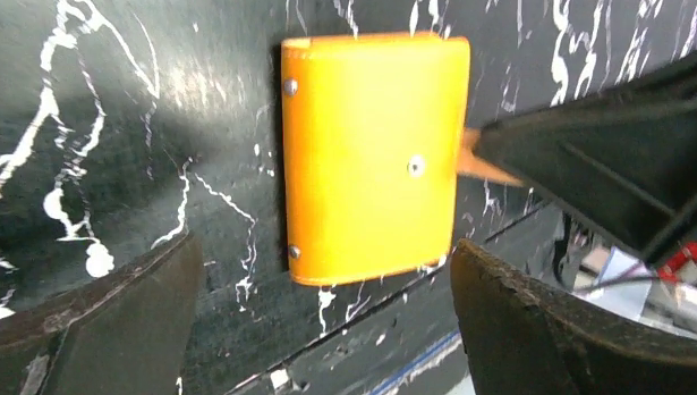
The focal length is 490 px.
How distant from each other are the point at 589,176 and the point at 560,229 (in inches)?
9.93

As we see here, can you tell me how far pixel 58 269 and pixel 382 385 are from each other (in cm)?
22.4

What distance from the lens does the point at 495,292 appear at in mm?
111

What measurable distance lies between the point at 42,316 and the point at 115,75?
9.1cm

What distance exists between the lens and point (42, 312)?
8.6 centimetres

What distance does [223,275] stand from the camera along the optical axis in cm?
20.4

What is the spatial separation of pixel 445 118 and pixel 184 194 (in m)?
0.111

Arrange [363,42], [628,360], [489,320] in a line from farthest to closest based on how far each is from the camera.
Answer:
[363,42], [489,320], [628,360]

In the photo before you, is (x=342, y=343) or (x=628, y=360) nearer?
(x=628, y=360)

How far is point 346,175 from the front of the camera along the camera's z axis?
0.197 metres

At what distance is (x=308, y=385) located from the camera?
0.269 m

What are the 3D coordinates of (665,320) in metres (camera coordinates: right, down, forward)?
(0.470, 0.182, 0.740)

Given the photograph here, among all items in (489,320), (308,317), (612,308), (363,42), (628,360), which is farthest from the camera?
(612,308)

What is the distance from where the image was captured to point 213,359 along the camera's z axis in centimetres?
21.6

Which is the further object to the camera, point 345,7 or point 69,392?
point 345,7

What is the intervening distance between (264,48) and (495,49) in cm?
15.6

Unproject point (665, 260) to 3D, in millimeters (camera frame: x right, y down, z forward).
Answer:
(118, 23, 186)

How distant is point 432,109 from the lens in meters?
0.202

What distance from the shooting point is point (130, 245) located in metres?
0.172

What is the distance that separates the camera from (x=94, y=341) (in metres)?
0.082

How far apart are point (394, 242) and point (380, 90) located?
0.070m

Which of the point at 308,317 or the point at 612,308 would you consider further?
the point at 612,308

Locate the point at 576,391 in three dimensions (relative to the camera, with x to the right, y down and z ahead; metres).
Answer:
(0.034, 0.029, 0.076)
